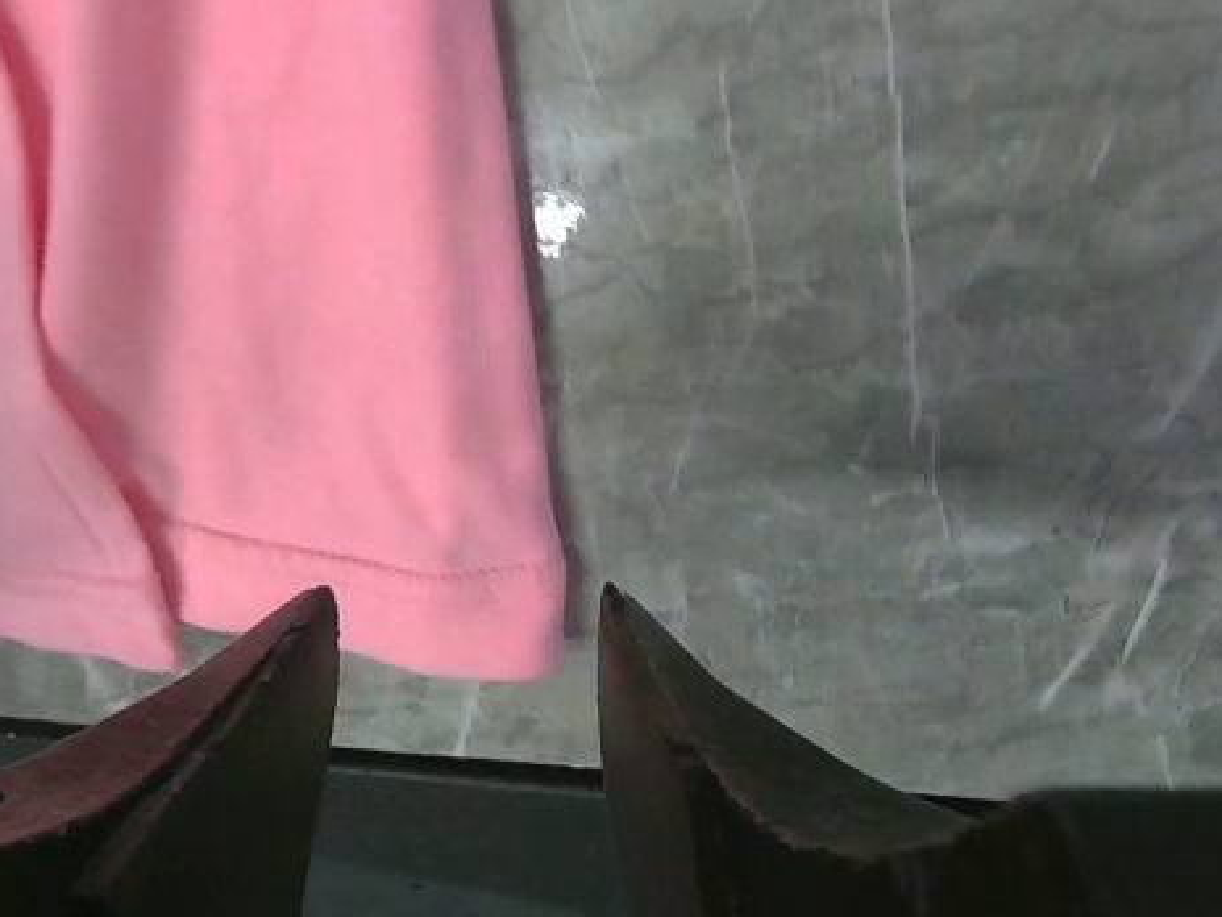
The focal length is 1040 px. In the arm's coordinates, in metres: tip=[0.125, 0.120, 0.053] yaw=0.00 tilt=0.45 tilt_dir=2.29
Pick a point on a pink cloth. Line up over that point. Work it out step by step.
Pink cloth: pixel (77, 220)
Where the gripper would land: (551, 467)
Gap right in the picture ≈ -0.086 m
Gap up in the picture ≈ 0.040 m
Picture right, in the arm's axes = (cos(yaw), sin(yaw)) = (cos(0.00), sin(0.00)) = (1.000, 0.000)
Picture up, in the arm's axes = (-sin(yaw), cos(yaw)) = (0.000, 1.000)
Move = gap right * picture right + gap up * picture up = -0.086 * (1.000, 0.000) + 0.040 * (0.000, 1.000) = (-0.086, 0.040) m
Target = tip + move = (0.125, 0.120) + (-0.086, 0.040) = (0.039, 0.160) m
Length of the move = sqrt((-0.086)^2 + 0.040^2) = 0.095 m
Lined up to begin with (within 0.02 m)? 0.095 >= 0.02, so no
